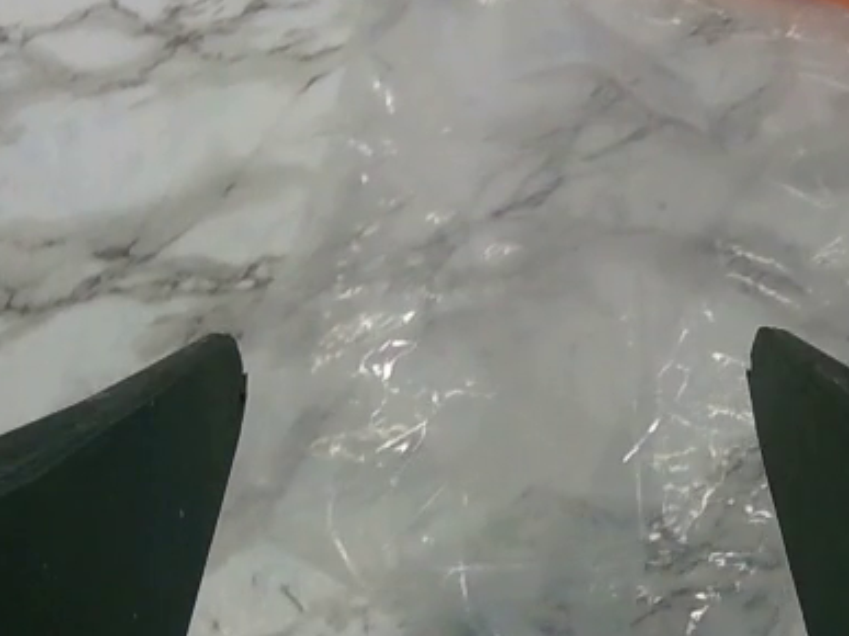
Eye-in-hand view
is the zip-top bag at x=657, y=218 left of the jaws No.
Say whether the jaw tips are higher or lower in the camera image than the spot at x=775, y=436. Higher.
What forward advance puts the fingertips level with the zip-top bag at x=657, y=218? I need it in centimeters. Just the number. 13.0
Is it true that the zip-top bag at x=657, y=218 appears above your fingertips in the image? Yes.
